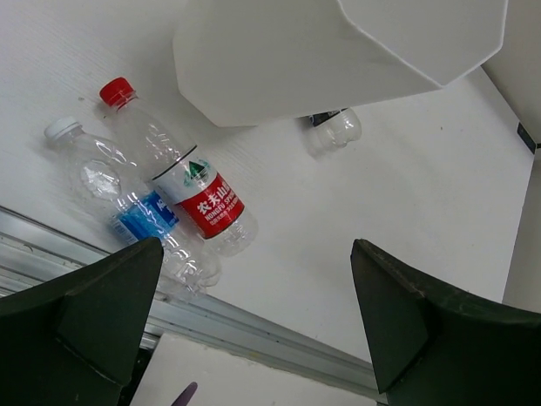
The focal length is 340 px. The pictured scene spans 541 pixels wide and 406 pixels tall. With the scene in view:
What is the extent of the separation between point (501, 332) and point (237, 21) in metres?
0.252

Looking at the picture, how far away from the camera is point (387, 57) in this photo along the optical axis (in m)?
0.192

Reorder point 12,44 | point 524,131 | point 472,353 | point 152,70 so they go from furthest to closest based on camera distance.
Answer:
point 524,131 > point 152,70 > point 12,44 > point 472,353

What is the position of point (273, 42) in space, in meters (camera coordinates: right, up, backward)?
(0.002, 0.108, -0.231)

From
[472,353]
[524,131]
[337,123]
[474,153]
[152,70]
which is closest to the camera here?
[472,353]

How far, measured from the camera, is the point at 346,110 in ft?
1.595

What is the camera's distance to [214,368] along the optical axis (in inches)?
16.80

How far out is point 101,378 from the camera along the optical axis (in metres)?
0.098

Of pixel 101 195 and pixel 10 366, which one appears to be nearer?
pixel 10 366

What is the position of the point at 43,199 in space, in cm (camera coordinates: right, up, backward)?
(-23.0, 0.3, -34.2)

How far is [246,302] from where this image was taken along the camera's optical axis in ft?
1.500

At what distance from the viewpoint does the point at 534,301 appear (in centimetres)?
81.9

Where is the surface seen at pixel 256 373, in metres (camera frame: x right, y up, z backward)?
(-0.019, -0.230, -0.457)

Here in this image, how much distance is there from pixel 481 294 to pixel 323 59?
76.5 cm

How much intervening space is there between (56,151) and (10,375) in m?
0.343

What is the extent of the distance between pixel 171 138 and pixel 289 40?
196 mm

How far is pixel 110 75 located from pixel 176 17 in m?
0.114

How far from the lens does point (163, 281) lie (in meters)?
0.370

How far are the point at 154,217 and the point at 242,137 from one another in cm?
17.5

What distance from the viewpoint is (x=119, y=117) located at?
0.362 meters

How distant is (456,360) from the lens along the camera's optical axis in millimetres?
66

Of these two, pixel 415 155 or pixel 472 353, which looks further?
pixel 415 155

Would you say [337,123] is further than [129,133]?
Yes
